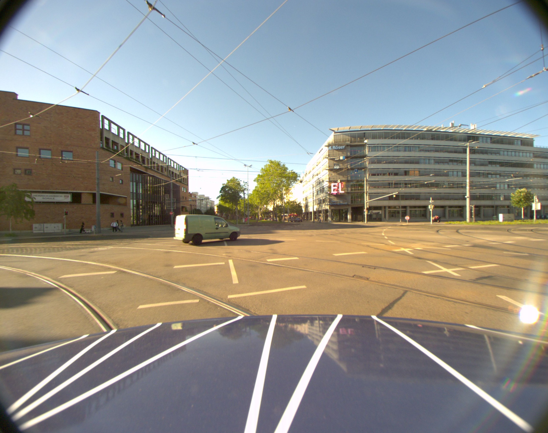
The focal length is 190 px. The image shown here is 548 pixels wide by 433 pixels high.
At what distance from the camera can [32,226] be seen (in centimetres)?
2967

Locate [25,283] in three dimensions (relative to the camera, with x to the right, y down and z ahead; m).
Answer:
(-6.75, 1.75, 5.21)

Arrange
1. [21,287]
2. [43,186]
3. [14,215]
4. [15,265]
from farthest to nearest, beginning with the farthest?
[43,186], [14,215], [15,265], [21,287]

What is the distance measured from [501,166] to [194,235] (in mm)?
85597

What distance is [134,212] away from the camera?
41.4 meters

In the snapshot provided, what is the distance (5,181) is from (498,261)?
53.1m

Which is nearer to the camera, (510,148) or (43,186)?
(43,186)

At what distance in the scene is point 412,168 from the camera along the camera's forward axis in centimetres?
5155

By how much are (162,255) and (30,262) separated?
502 centimetres

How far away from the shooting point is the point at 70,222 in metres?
31.2

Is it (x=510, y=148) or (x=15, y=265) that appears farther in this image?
(x=510, y=148)

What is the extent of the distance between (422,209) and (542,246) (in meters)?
52.1

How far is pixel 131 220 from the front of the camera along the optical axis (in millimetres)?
40359

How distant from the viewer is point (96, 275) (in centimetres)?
593

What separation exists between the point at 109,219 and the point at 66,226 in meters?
5.39

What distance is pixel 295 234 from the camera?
59.4 feet

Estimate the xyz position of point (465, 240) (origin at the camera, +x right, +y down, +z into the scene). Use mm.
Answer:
(12036, 1372, 12193)

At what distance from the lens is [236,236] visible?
43.3 feet

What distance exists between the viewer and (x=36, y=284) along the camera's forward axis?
16.8ft

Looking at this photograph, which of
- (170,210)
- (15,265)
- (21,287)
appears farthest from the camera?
(170,210)

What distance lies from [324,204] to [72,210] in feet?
181

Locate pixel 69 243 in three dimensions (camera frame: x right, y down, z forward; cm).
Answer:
(-1509, 182, 1416)

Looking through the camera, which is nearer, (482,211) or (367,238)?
(367,238)
